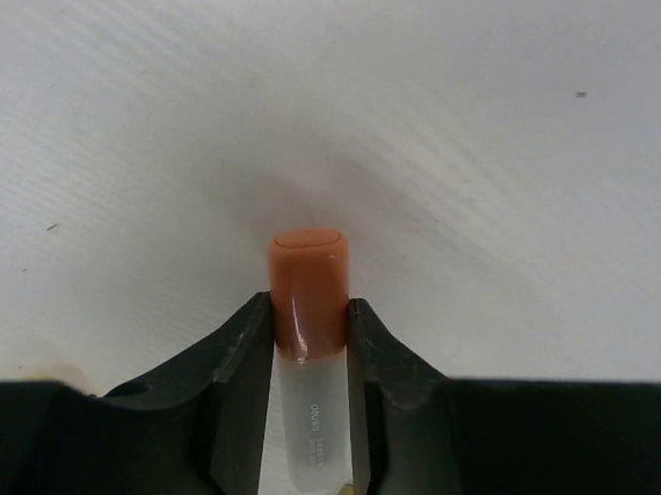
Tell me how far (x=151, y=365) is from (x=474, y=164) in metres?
0.137

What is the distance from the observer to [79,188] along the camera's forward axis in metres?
0.136

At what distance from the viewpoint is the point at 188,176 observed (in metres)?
0.140

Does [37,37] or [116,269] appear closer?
[37,37]

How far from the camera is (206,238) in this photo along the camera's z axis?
149 mm

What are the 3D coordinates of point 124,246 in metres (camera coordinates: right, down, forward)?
(-0.067, 0.000, 0.146)

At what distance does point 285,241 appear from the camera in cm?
13.2

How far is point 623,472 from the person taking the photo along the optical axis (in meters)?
0.030

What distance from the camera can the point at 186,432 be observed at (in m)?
0.054

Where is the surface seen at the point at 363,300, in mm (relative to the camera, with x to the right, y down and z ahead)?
(10, 16, 137)

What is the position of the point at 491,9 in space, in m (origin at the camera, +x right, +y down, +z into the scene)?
(0.047, -0.070, 0.134)

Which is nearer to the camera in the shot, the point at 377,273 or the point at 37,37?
the point at 37,37

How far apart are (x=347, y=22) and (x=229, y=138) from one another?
0.157 ft

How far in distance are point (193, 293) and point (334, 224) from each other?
55 millimetres

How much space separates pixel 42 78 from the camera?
0.400 feet

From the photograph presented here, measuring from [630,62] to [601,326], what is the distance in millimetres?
108

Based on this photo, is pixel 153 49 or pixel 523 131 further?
pixel 523 131

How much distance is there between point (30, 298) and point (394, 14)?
146mm

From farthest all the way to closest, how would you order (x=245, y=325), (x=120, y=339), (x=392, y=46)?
(x=120, y=339) → (x=392, y=46) → (x=245, y=325)

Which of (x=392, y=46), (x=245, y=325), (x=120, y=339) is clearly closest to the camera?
(x=245, y=325)

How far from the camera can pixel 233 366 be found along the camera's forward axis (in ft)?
0.283

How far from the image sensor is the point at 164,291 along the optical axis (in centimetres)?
15.5

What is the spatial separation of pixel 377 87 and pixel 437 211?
48 mm
